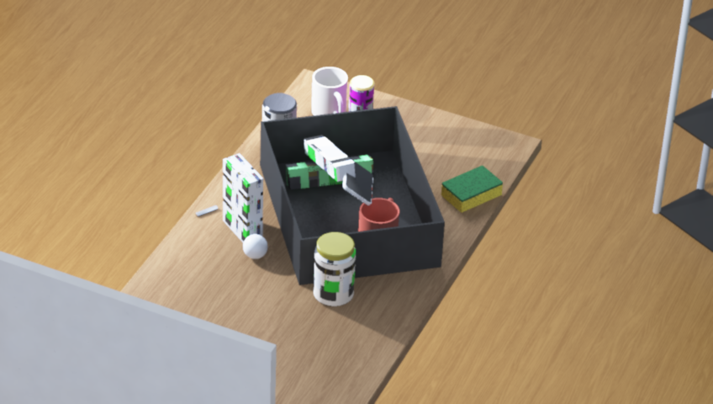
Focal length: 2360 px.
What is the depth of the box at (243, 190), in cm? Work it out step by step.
Actual span ≈ 18.1 cm
Edges: (243, 157), (243, 242)
Span in the image = 242 - 157 = 85 px
Distance = focal length * actual span / span in the image = 2360 * 18.1 / 85 = 502.5 cm
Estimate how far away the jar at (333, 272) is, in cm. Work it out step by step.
Actual span ≈ 15.0 cm
Edges: (333, 306), (335, 232)
Span in the image = sqrt((335 - 333)^2 + (306 - 232)^2) = 74 px
Distance = focal length * actual span / span in the image = 2360 * 15.0 / 74 = 478.4 cm
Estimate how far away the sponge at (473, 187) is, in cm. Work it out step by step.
Actual span ≈ 12.1 cm
Edges: (446, 199), (497, 177)
Span in the image = sqrt((497 - 446)^2 + (199 - 177)^2) = 56 px
Distance = focal length * actual span / span in the image = 2360 * 12.1 / 56 = 509.9 cm
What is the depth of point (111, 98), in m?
6.796
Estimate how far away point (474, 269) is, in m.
6.267
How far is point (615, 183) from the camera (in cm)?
657.8
